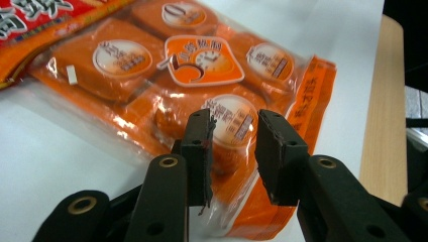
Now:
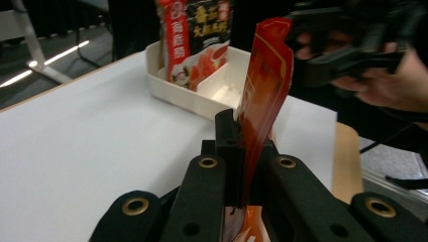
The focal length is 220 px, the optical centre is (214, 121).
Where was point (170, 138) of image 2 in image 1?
out of view
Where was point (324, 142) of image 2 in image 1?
[367, 23]
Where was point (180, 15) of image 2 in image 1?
out of view
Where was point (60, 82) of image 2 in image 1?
out of view
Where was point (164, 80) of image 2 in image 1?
out of view
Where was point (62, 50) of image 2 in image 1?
out of view
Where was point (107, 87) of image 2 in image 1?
out of view
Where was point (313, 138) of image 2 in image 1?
[354, 16]
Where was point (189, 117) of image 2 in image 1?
out of view
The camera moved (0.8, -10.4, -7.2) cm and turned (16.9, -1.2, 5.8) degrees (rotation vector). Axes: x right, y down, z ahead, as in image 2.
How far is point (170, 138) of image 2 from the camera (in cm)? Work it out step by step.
Same point in image 1: out of view, so can't triangulate
Depth by eye ≈ 35.1 cm
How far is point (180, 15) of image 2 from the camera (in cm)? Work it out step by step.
Same point in image 1: out of view, so can't triangulate
Depth by eye ≈ 33.7 cm
